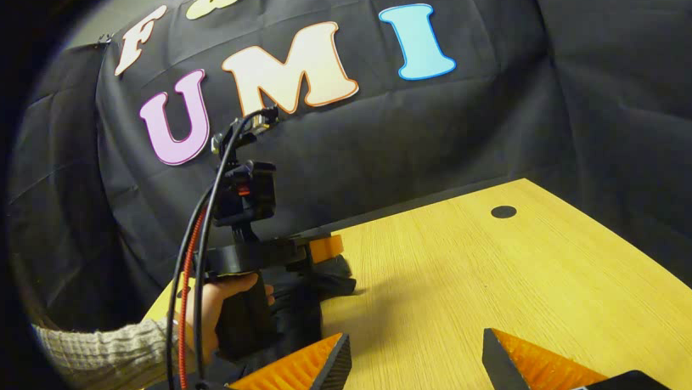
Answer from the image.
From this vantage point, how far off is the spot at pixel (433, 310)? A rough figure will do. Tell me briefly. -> The depth of the spot at pixel (433, 310) is 13 inches.
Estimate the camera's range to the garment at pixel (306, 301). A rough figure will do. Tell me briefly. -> From where the picture was taken, the garment at pixel (306, 301) is about 16 inches away.
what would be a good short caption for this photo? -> hand-held gripper over a wooden table
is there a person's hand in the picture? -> yes, a hand is visible on the left side.
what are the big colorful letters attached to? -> the letters are on the black fabric backdrop.
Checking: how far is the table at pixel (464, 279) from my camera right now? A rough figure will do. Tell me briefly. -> From the viewpoint of this photo, the table at pixel (464, 279) is 14 inches away.
